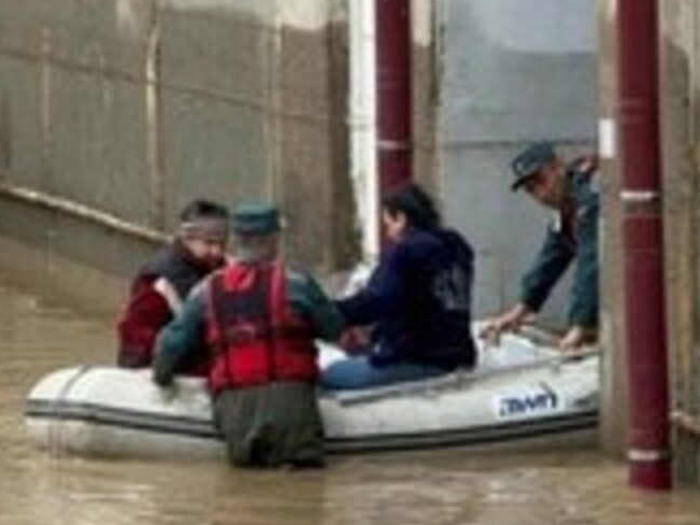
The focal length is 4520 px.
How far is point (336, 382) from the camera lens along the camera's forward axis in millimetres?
19129

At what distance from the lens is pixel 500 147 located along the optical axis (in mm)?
22195

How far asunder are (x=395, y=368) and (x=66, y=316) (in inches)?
282

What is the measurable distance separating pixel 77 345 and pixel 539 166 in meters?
5.23

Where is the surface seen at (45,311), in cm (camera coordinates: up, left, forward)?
(-28, 177, 2632)

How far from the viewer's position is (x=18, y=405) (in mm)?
21442

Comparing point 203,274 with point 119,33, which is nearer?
point 203,274

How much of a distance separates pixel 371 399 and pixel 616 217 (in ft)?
5.24

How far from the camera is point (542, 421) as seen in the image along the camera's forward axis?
61.8 ft

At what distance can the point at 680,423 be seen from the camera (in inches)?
683

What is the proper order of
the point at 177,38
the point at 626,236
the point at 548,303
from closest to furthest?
the point at 626,236, the point at 548,303, the point at 177,38

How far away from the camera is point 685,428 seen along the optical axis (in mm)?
17303

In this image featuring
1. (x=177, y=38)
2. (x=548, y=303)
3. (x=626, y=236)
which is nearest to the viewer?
(x=626, y=236)

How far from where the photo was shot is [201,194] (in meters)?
26.4

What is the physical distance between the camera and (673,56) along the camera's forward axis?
1730 centimetres

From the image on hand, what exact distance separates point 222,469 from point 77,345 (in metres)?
5.46

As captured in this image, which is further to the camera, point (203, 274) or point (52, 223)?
point (52, 223)

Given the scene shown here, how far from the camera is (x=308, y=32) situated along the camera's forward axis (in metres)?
24.2

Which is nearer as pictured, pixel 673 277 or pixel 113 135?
pixel 673 277

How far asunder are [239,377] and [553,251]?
2.10m

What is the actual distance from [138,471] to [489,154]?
4008mm

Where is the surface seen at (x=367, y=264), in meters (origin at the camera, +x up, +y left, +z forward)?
(-0.01, -0.09, 22.97)

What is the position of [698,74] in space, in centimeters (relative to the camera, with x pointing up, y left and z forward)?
(71, -131, 1700)
